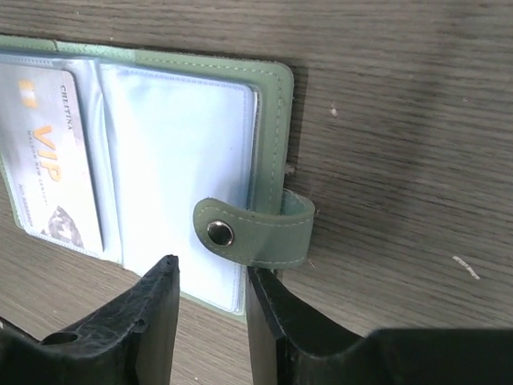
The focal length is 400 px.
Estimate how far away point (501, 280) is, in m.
0.115
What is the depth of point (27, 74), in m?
0.161
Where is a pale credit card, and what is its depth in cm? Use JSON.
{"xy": [29, 92], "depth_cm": 16.5}
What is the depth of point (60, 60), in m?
0.152
